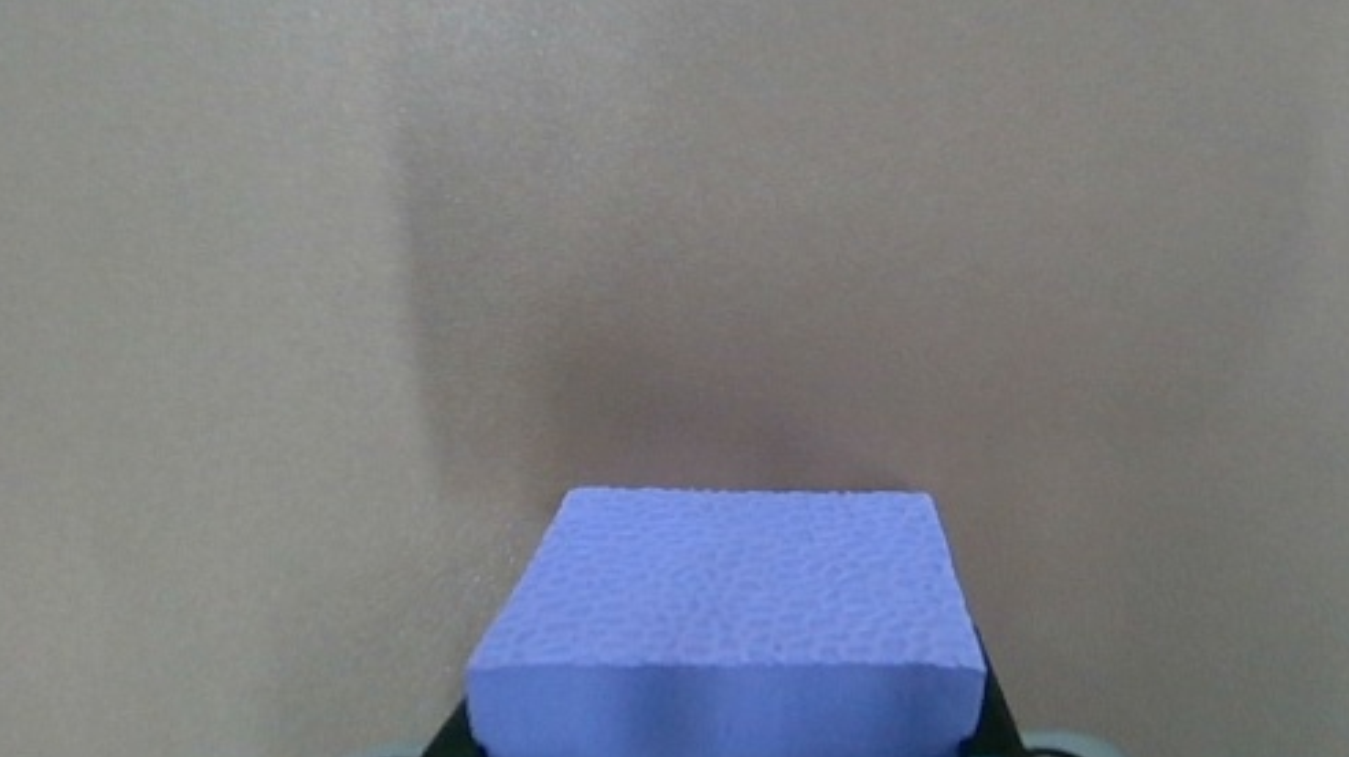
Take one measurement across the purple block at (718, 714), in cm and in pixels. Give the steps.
Actual size ≈ 5.8 cm
Edges: (470, 714), (977, 714)
Apparent size = 977 - 470 = 507 px
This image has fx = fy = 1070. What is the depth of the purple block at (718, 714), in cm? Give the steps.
Distance from the camera = focal length · actual size / apparent size = 1070 · 5.8 / 507 = 12.2 cm
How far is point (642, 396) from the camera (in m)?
0.172
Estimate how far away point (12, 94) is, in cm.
15.9
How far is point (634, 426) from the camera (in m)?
0.173
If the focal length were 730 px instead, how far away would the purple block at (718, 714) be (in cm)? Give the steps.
Distance from the camera = focal length · actual size / apparent size = 730 · 5.8 / 507 = 8.4 cm
